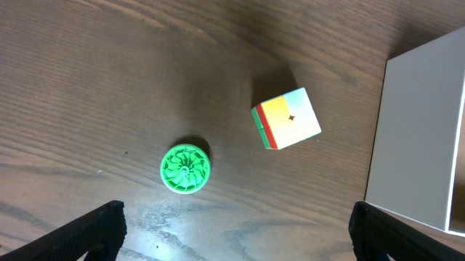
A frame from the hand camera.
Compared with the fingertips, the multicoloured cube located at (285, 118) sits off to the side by 5 cm to the right.
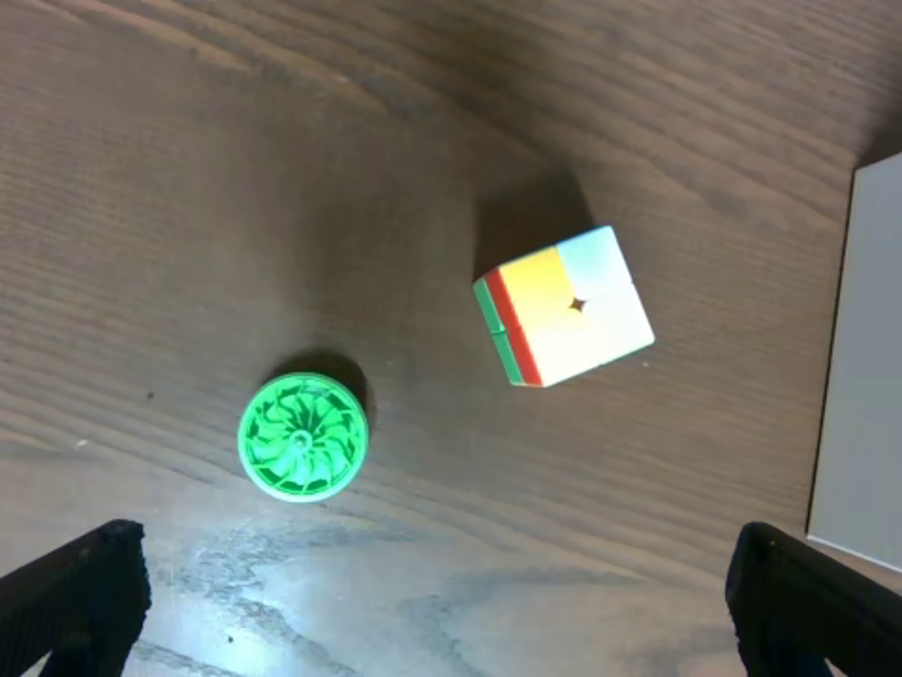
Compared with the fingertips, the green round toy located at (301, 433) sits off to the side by 5 cm to the left.
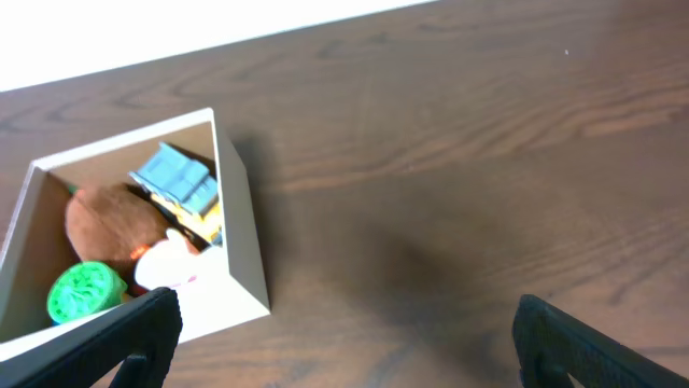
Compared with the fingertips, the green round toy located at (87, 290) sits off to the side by 21 cm to the left.
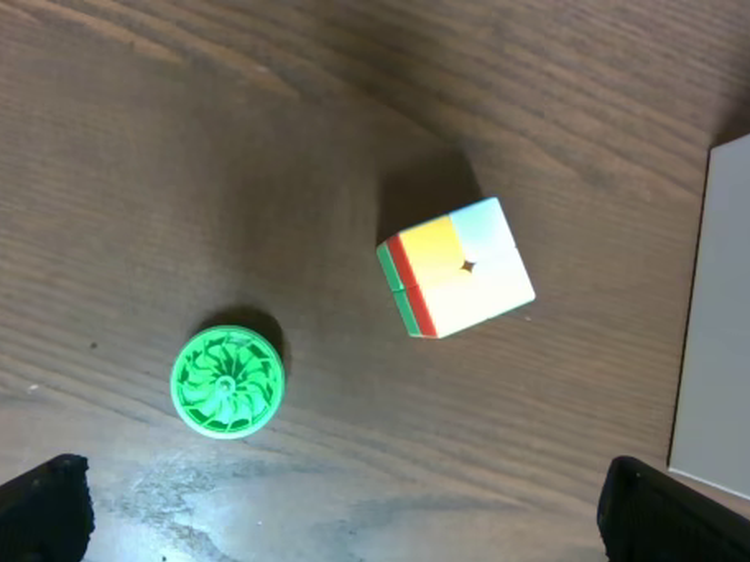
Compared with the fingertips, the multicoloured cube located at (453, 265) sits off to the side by 5 cm to the right.
